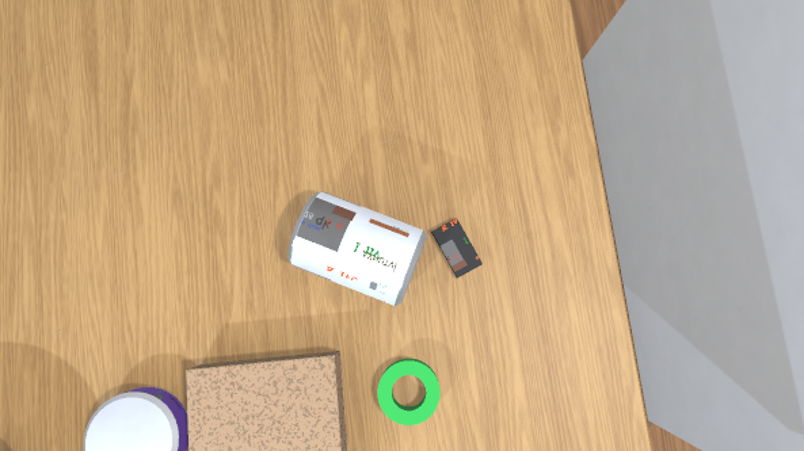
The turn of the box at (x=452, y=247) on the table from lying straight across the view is 61°.
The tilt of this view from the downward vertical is 7°.
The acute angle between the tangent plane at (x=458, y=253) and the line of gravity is 90°.
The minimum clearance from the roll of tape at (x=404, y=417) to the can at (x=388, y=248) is 5.3 cm.
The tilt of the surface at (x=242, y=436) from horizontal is 0°.
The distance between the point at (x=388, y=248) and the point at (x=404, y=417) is 16.1 cm.
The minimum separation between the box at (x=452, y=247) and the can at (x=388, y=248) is 1.3 cm.
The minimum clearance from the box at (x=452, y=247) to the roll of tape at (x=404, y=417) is 8.6 cm.
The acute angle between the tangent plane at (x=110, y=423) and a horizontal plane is 0°.
